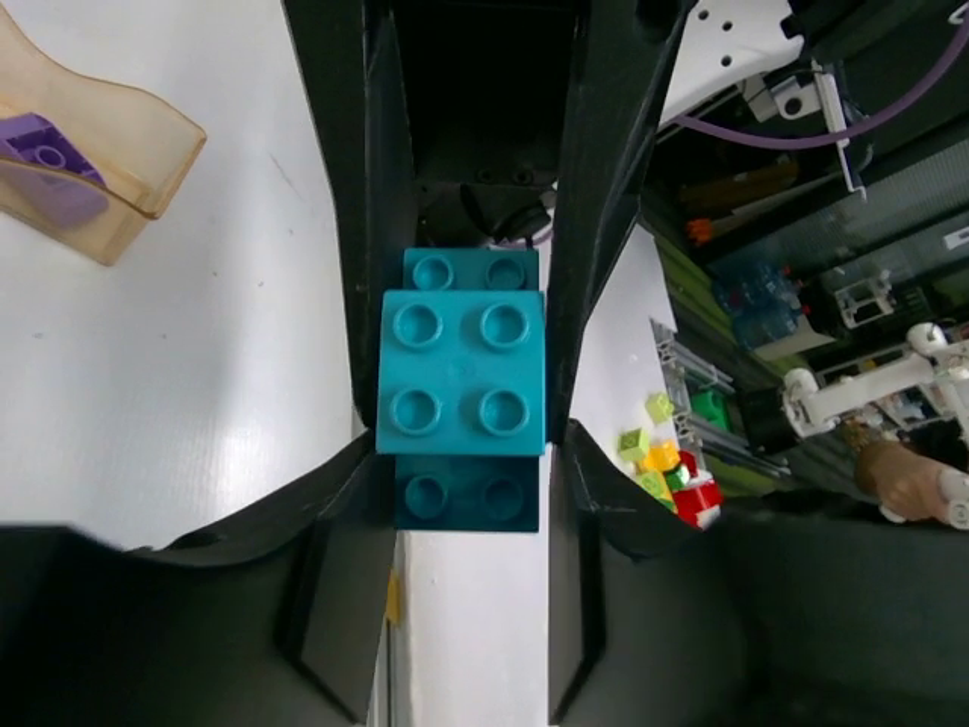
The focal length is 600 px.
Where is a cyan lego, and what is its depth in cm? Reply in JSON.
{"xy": [462, 352], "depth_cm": 11.4}
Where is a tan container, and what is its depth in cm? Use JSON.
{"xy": [140, 143], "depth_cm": 35.3}
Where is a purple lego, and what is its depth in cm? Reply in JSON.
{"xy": [32, 140], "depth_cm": 31.6}
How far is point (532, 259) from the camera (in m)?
0.138
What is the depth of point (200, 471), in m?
0.342
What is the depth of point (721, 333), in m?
4.094
